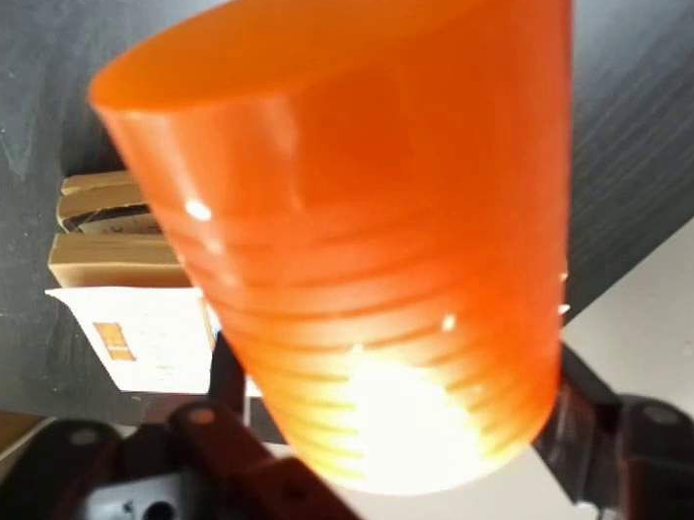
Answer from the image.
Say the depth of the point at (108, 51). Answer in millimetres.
242 millimetres

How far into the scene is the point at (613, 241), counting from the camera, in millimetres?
335 millimetres

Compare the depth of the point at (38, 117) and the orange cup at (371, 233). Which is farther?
the point at (38, 117)

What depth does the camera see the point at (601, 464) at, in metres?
0.133 metres

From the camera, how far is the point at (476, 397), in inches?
4.8 inches

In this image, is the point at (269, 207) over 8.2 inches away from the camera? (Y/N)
N

